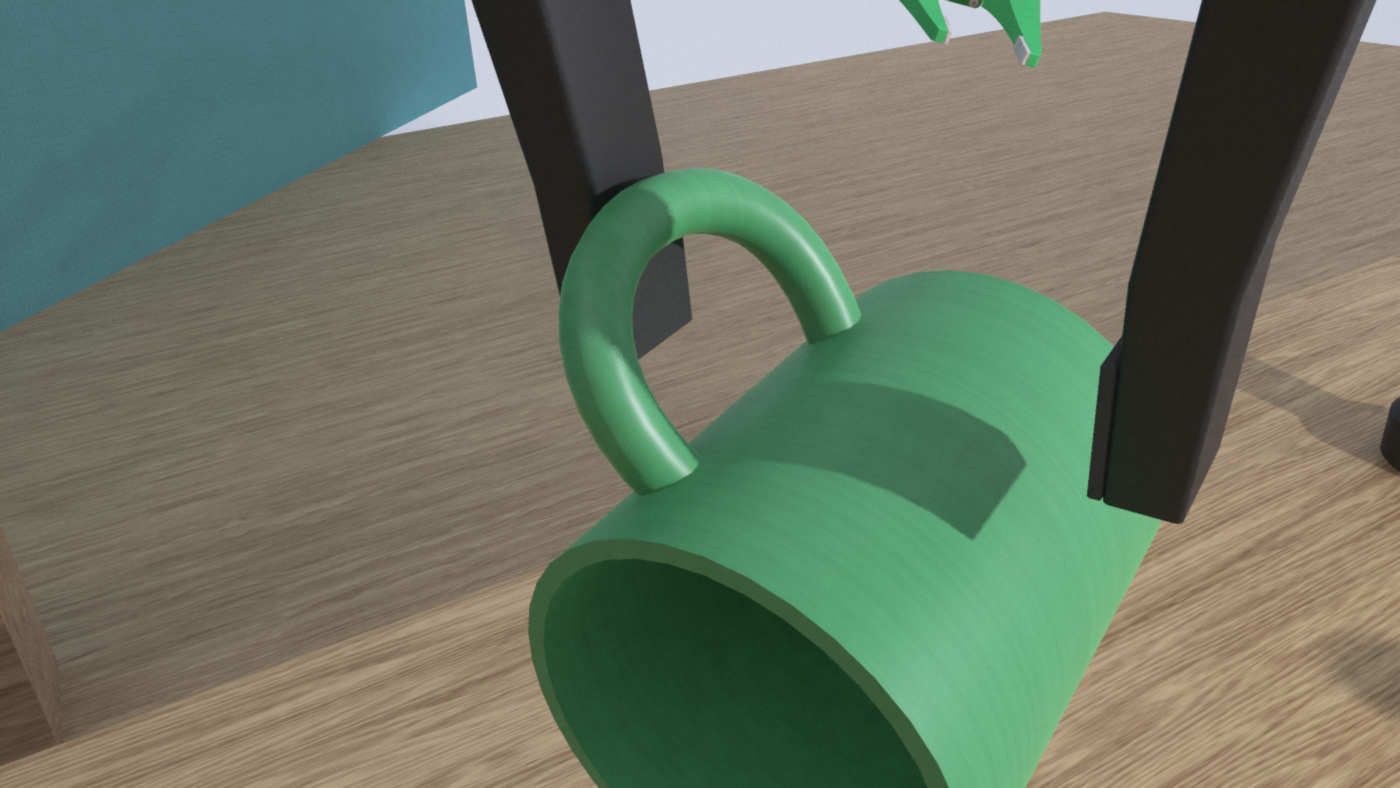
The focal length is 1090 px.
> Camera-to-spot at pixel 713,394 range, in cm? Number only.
212
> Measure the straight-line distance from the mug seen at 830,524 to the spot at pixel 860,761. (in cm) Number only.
7
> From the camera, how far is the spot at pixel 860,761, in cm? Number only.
18
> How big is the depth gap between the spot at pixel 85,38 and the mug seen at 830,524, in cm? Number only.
270
